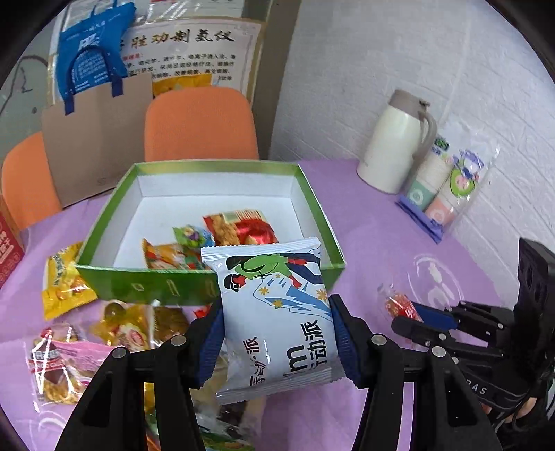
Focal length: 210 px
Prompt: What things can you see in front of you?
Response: I can see snack packets, a green and white box, a white jug, orange chairs, a brown paper bag and a black robot hand.

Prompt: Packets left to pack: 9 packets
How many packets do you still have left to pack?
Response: I have 9 packets left to pack.

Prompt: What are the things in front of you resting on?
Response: A table with a purple cloth.

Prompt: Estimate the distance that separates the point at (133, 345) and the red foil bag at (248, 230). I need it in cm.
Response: 17.8 cm.

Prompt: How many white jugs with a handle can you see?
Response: Just one.

